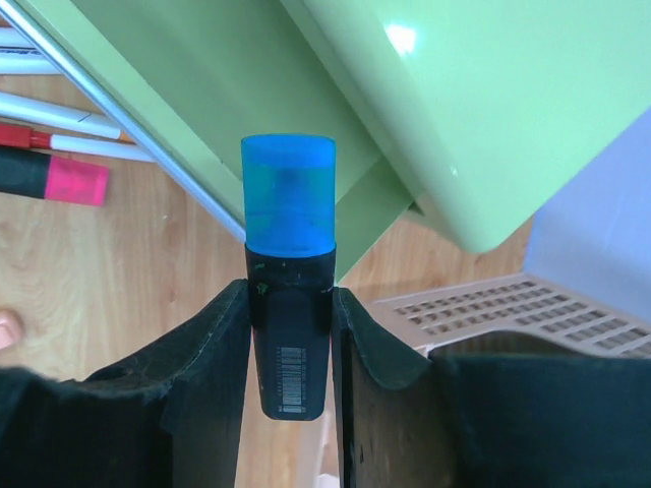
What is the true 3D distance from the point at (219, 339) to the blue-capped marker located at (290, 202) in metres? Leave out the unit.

0.042

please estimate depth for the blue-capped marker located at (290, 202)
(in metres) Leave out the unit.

0.118

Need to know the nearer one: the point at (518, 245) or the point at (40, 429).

point at (40, 429)

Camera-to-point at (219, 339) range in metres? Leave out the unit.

0.093

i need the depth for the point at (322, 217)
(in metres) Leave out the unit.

0.123

